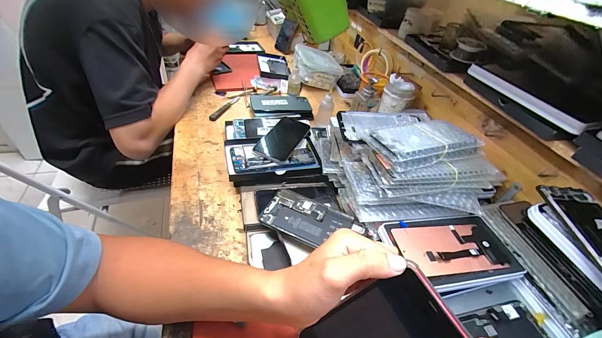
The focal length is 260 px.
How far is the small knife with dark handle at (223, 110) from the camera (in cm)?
67.5
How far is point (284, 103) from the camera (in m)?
0.686
